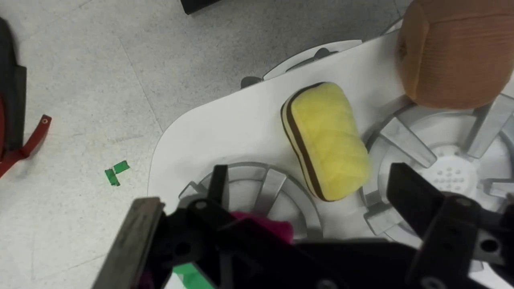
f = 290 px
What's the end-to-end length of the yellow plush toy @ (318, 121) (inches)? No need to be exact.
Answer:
3 inches
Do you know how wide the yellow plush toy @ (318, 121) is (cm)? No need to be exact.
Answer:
5 centimetres
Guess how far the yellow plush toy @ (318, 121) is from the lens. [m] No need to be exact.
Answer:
0.21 metres
